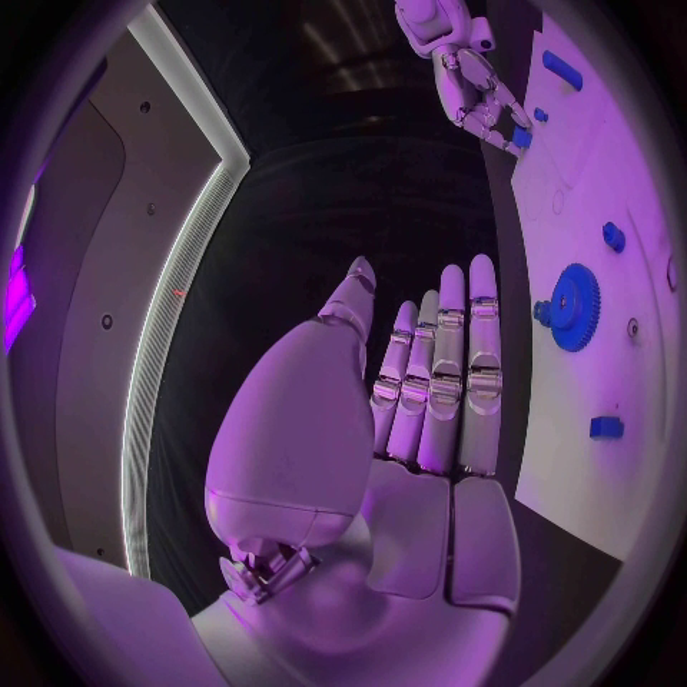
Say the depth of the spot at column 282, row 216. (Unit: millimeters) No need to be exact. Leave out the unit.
786
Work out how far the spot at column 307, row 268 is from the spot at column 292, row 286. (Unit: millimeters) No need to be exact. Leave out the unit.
75
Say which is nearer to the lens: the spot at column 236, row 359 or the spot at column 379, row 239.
spot at column 379, row 239
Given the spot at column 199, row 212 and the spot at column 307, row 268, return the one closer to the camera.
spot at column 307, row 268
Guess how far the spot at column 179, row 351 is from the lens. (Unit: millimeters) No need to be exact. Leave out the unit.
865
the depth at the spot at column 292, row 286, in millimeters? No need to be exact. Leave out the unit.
681
